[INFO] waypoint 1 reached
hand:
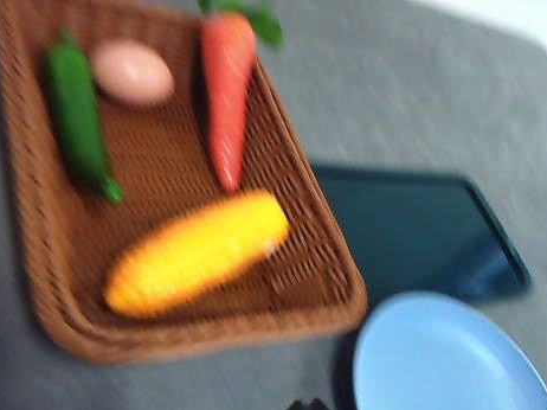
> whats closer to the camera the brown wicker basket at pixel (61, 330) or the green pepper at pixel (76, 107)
The brown wicker basket.
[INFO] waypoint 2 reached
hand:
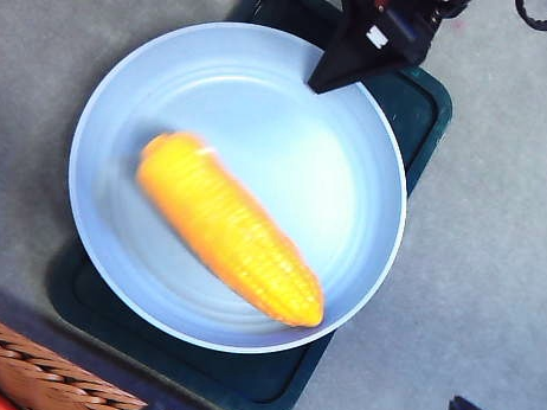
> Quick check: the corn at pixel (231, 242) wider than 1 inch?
Yes.
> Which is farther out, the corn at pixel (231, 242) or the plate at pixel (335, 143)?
The plate.
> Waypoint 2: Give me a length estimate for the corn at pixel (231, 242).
Roughly 5.7 inches.
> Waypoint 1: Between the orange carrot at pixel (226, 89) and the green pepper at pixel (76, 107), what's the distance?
Roughly 4.4 inches.
